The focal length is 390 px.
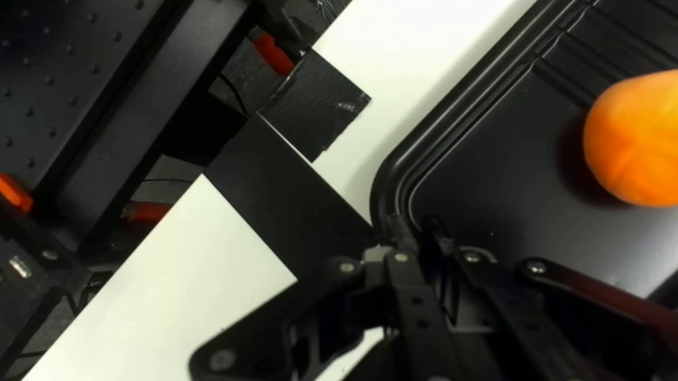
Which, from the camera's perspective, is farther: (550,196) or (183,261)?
(183,261)

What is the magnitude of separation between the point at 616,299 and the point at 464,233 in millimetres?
94

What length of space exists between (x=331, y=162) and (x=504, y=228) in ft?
0.32

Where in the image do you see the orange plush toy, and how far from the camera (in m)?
[639, 141], 0.151 m

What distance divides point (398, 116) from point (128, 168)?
180mm

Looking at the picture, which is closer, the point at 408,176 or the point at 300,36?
the point at 408,176

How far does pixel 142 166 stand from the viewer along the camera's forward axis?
0.855ft

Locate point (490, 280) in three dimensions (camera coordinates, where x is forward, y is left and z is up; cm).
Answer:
(11.0, -4.3, -2.6)

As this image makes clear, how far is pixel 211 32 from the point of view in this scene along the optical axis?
254 mm

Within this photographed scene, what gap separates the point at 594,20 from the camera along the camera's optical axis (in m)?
0.19

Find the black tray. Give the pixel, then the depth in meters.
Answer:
[476,174], 0.198 meters

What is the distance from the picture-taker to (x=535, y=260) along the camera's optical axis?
0.12 m

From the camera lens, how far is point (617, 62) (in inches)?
7.41

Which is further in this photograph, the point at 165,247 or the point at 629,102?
the point at 165,247

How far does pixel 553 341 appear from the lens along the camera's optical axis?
8.2 cm

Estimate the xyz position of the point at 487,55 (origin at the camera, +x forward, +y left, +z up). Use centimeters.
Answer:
(17.8, -6.7, 6.2)

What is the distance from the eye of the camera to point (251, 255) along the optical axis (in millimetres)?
225

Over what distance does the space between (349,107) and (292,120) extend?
34 mm

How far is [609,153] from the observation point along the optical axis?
0.16 meters
